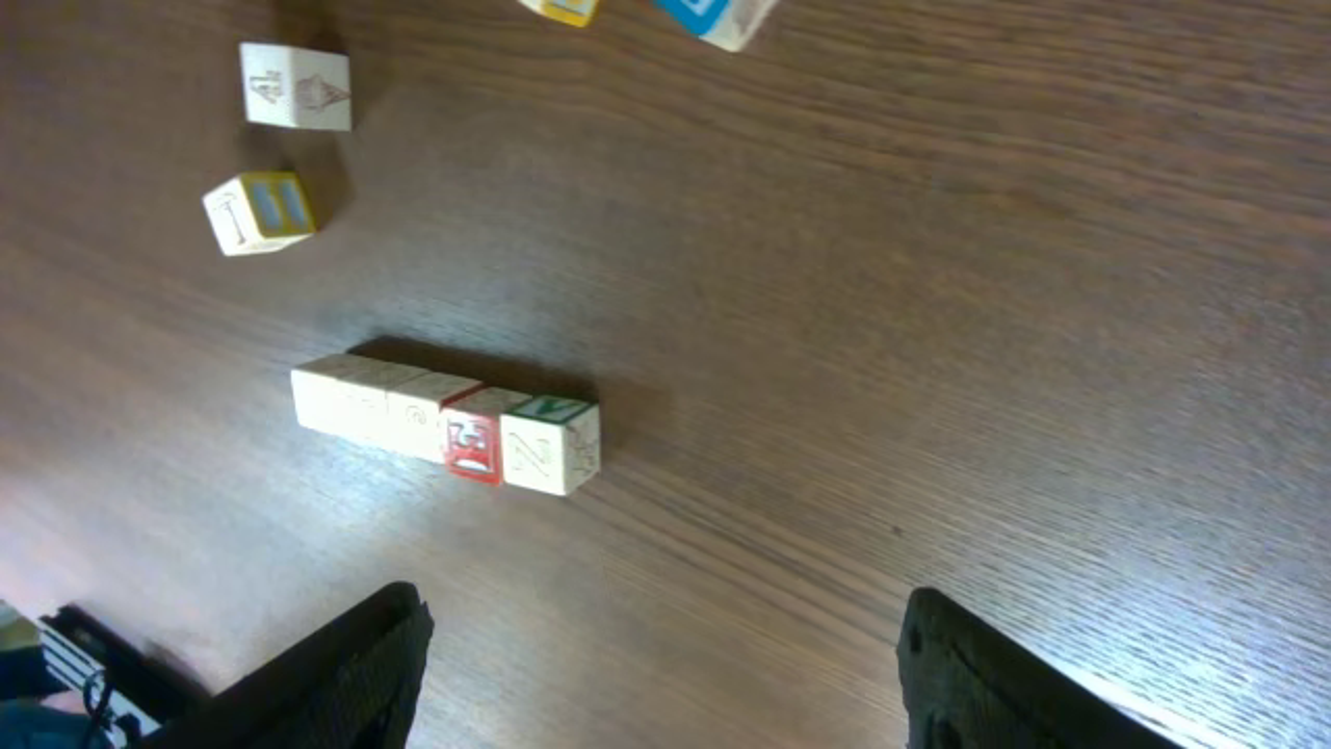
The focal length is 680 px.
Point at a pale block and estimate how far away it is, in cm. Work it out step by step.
Pixel: (547, 425)
Edge pixels: (502, 445), (599, 445)
Size in pixels = 599 - 502 = 97 px
Actual size ~ 3.9 cm
Depth = focal length * actual size / size in pixels = 680 * 3.9 / 97 = 27.3 cm
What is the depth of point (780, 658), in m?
0.278
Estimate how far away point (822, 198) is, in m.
0.222
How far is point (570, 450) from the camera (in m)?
0.265
